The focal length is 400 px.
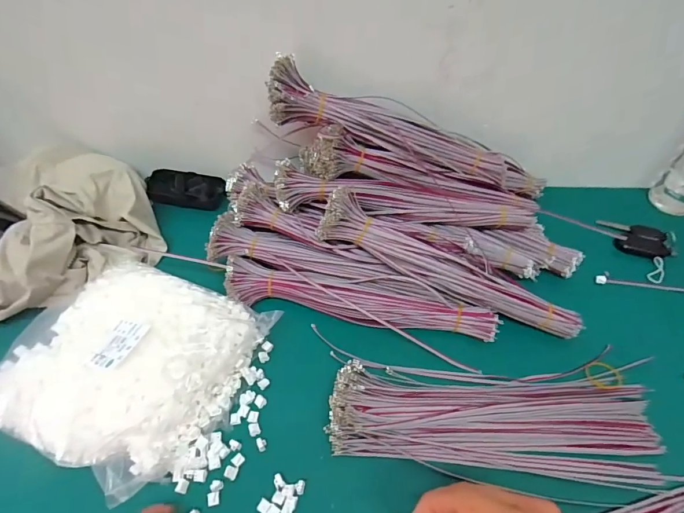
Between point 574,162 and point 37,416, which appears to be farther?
point 574,162

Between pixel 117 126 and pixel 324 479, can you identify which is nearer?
pixel 324 479

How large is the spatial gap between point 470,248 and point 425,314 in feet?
0.288

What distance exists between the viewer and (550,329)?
0.419 meters

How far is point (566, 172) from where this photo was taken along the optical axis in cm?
54.7

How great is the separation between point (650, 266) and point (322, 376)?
1.389ft

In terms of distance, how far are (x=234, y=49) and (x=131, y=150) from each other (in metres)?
0.229

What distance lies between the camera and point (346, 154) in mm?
433

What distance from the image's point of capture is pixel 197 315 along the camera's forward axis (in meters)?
0.392

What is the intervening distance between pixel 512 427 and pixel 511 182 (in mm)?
307

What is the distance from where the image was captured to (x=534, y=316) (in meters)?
0.421

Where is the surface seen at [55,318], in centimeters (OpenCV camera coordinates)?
(-28.5, 6.2, 39.3)

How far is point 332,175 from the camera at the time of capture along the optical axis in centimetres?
43.4

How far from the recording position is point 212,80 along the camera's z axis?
2.009 ft

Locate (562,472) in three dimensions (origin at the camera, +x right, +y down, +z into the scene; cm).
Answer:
(19.4, 19.0, 34.8)

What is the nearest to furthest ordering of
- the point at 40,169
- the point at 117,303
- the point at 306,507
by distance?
the point at 306,507 < the point at 117,303 < the point at 40,169

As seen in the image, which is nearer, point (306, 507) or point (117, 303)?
point (306, 507)

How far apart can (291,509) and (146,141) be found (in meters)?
0.499

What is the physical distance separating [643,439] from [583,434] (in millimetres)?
51

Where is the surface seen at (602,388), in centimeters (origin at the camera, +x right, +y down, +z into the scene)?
(25.2, 12.8, 38.3)

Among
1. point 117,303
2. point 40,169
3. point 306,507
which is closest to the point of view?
point 306,507

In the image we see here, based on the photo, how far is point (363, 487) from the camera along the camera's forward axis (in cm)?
33.6

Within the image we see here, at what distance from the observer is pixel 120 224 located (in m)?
0.480
